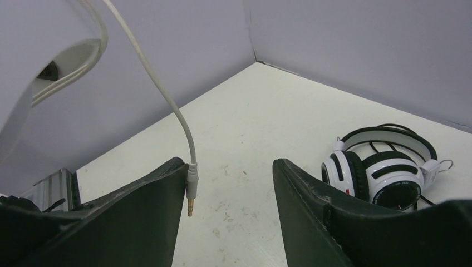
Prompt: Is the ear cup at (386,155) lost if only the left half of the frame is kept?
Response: yes

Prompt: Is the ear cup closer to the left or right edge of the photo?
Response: right

